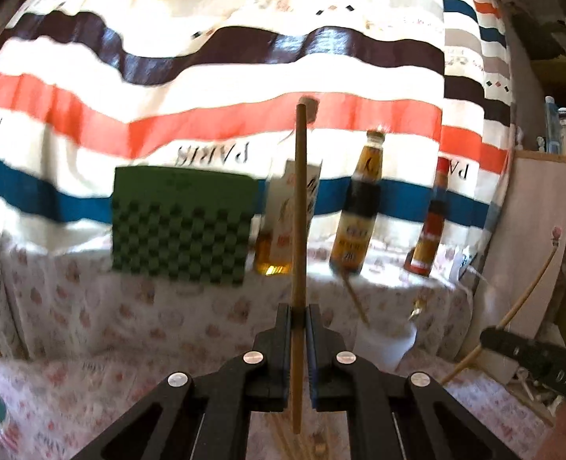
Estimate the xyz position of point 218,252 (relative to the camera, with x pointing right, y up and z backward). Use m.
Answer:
(-0.074, -0.026, -0.275)

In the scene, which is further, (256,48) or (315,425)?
(256,48)

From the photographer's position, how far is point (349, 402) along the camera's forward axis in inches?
2.39

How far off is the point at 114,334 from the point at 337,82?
511 millimetres

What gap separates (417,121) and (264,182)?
264mm

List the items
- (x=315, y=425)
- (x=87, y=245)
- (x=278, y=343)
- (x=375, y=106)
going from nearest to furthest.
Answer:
1. (x=278, y=343)
2. (x=315, y=425)
3. (x=87, y=245)
4. (x=375, y=106)

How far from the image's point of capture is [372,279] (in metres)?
0.39

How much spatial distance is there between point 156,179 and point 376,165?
0.31 metres

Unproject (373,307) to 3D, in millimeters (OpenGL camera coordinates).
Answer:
(150, -129, -372)

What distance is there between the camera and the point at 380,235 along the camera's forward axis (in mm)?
384

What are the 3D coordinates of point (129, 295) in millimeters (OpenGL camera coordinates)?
(-209, -84, -274)

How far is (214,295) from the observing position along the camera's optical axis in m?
0.30

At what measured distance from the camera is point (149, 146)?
304 millimetres

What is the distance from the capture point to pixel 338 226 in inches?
15.69

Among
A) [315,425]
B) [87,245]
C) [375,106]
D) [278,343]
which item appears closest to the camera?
[278,343]

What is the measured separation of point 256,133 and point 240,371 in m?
0.34

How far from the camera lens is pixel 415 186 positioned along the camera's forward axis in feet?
1.12

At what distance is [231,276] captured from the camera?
0.939 ft

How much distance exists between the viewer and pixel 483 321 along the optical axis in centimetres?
38.2

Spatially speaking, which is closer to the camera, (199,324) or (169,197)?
(169,197)

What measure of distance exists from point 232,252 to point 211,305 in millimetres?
85

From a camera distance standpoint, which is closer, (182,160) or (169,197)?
(169,197)

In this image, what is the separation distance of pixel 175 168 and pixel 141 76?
222mm
